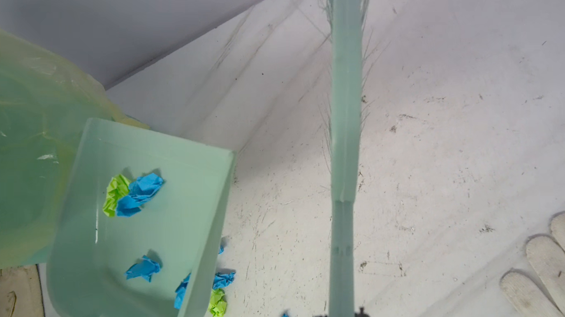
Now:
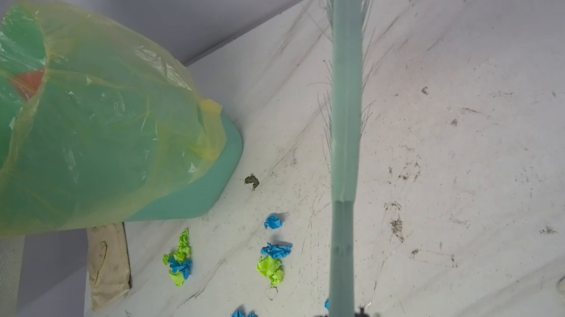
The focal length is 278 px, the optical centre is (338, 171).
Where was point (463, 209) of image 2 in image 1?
[407, 215]
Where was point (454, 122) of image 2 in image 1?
[393, 128]
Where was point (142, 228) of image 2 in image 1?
hidden
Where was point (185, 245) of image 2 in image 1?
hidden
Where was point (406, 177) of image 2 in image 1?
hidden
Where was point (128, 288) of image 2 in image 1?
out of view
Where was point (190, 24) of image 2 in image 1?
[115, 40]
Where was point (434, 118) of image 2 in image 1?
[373, 126]
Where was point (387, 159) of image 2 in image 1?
[330, 170]
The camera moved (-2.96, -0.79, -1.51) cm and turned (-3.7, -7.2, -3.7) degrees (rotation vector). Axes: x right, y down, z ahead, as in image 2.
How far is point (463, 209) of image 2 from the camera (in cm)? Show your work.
Same point in image 1: (407, 215)
Lens distortion: small
With the camera's turn undone = (407, 215) rotated by (3.7, 7.2, 3.7) degrees = (442, 204)
Shift in x = 442 − 463 = -21 px
Pixels from centre = 442 − 338 = 104 px
Depth = (focal length × move right − pixels from centre × move ahead) / shift = (278 × (-2.96) − 104 × (-1.51)) / (-21) = (-822.88 − (-157.04)) / (-21) = -665.84 / (-21) = 31.7 cm
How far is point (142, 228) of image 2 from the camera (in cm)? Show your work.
Same point in image 1: hidden, so can't triangulate
Depth by eye ≈ 58.4 cm
